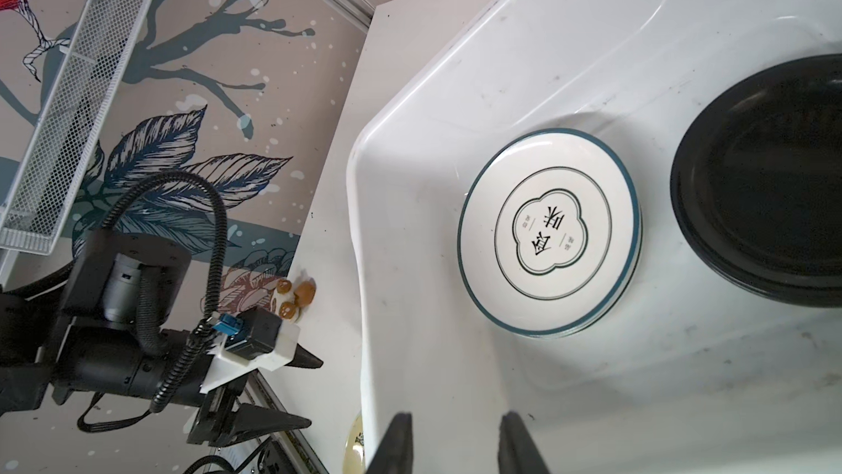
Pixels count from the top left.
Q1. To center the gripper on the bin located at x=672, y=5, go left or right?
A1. Hmm, right.

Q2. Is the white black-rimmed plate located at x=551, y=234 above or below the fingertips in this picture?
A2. The white black-rimmed plate located at x=551, y=234 appears above the fingertips in the picture.

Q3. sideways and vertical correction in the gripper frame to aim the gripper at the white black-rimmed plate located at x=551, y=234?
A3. Move the gripper 92 mm to the right and 79 mm down.

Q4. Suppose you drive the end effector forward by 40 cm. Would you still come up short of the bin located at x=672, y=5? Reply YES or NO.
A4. NO

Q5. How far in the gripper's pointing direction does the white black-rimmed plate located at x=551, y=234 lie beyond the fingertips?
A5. That'd be 236 mm.

